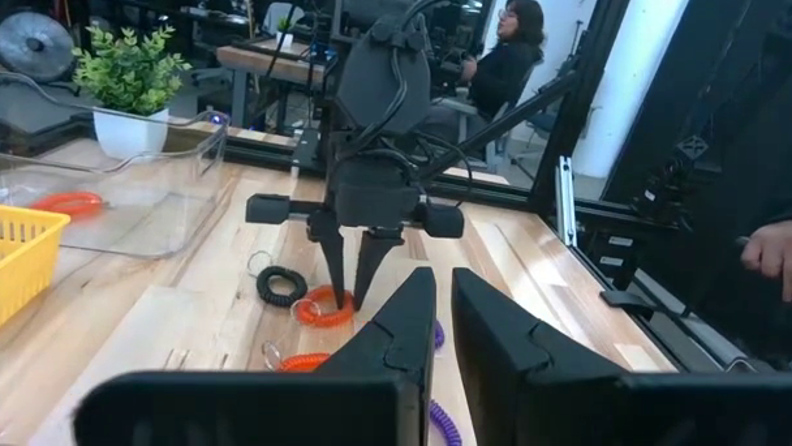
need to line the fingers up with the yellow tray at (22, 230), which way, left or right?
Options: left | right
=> left
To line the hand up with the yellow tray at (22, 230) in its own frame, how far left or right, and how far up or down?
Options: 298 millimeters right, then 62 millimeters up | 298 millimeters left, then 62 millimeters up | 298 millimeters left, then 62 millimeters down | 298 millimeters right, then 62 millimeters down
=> 298 millimeters left, then 62 millimeters down
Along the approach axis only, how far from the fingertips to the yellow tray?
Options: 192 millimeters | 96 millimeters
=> 192 millimeters
